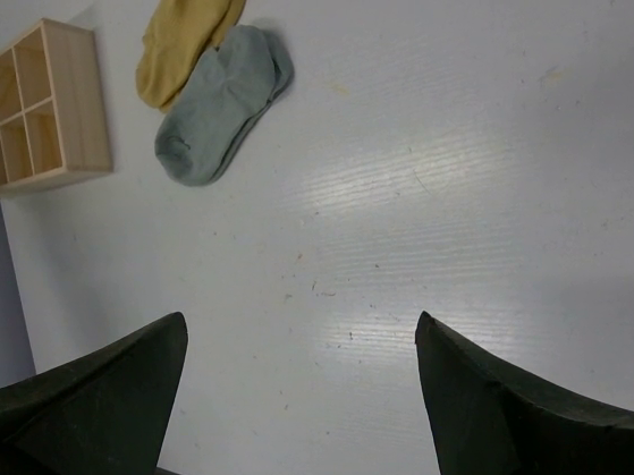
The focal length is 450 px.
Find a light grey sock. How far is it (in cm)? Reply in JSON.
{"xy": [236, 79], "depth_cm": 36.5}
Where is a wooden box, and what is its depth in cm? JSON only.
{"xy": [32, 110], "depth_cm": 51.1}
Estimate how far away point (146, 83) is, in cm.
42.9
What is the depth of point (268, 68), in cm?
34.9
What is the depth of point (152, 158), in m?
0.475
